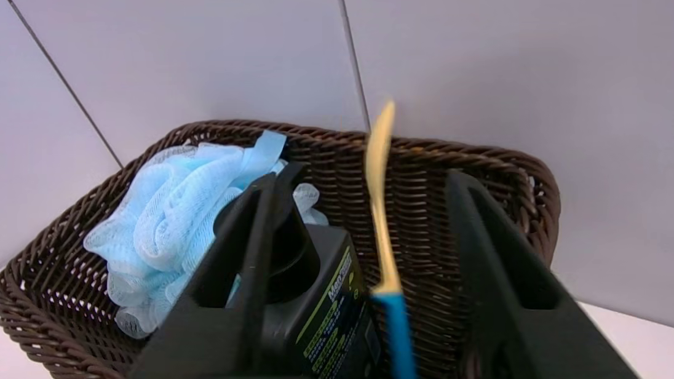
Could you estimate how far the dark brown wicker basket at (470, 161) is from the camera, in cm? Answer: The depth is 23.4 centimetres.
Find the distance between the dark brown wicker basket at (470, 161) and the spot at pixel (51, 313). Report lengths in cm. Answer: They're about 27.1 centimetres apart.
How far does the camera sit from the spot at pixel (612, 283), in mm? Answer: 243 millimetres, roughly.
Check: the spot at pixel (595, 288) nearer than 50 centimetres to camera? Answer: yes
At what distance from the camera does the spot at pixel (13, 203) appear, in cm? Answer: The camera is 44.1 centimetres from the spot at pixel (13, 203).
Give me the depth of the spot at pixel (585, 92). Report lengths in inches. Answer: 7.6 inches, roughly.
